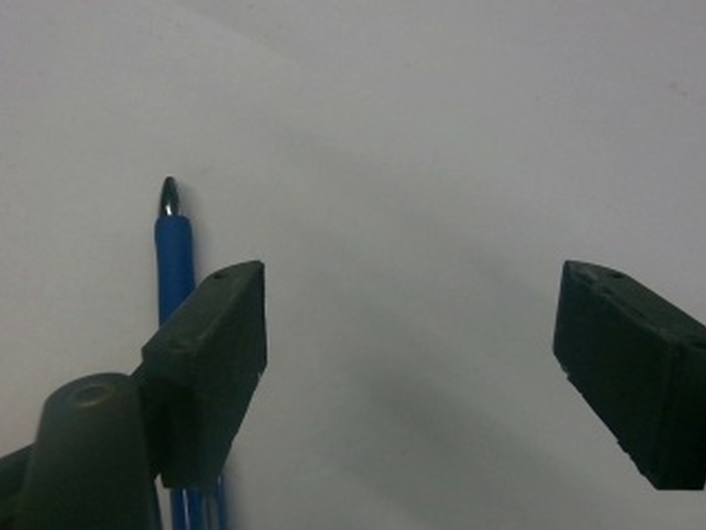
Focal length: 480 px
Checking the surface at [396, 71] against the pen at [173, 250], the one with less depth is the pen at [173, 250].
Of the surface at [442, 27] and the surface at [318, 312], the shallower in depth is the surface at [318, 312].
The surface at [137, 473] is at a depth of 53 millimeters.
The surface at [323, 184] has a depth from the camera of 171 millimeters.
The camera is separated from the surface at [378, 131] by 178 millimeters.
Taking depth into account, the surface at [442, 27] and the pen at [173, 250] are 138 millimeters apart.
